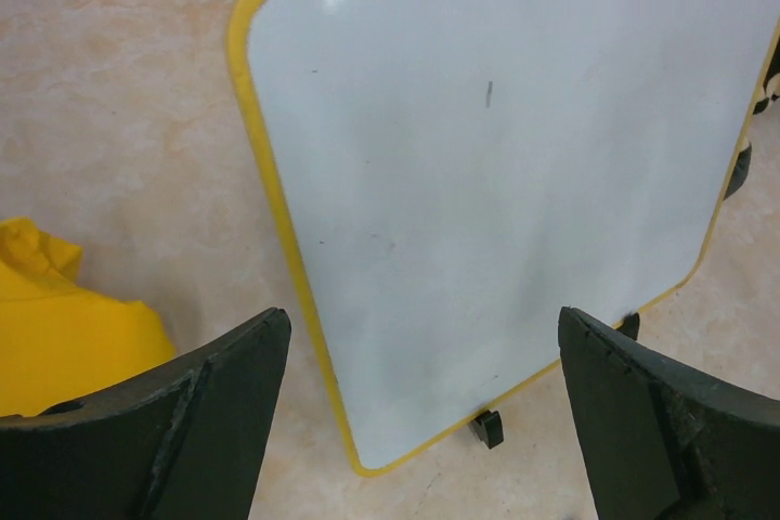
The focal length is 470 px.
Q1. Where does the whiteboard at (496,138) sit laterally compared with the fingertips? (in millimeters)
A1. right: 34 mm

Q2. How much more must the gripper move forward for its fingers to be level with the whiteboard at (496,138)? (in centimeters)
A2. around 10.2 cm

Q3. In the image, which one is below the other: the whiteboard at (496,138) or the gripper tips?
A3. the gripper tips

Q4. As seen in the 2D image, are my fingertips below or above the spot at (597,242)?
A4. below

